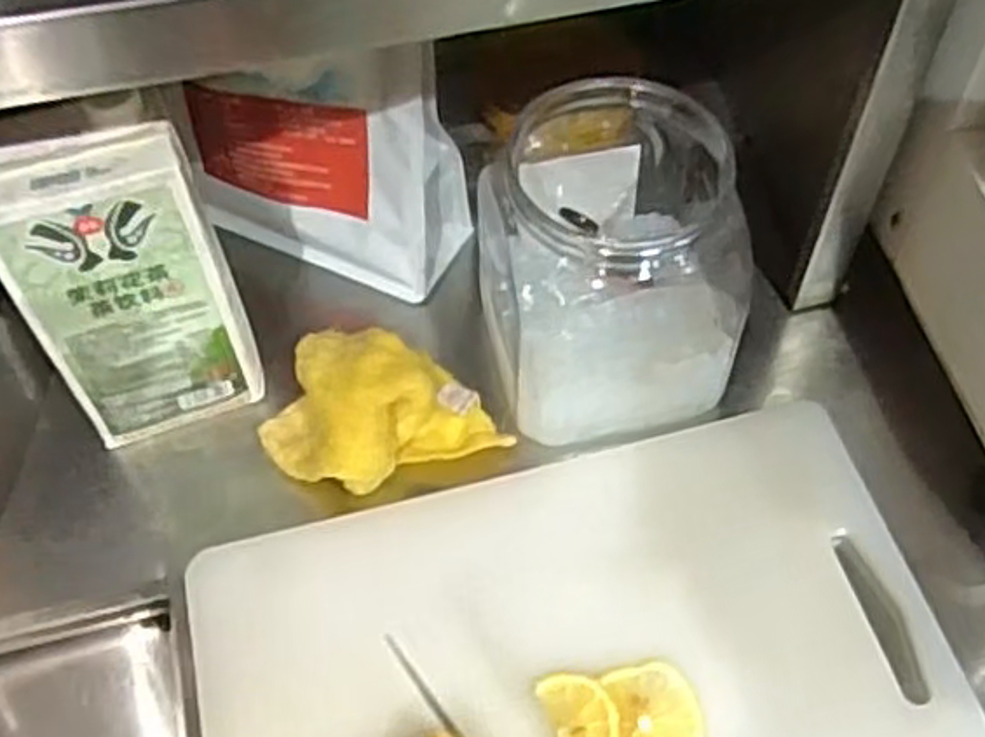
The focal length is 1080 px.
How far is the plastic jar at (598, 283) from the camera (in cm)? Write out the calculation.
Edge pixels: (614, 75), (614, 436)
Physical span ≈ 20.7 cm
Span in the image = 436 − 75 = 361 px
Distance from the camera = focal length × physical span ÷ span in the image = 1080 × 20.7 ÷ 361 = 61.9 cm
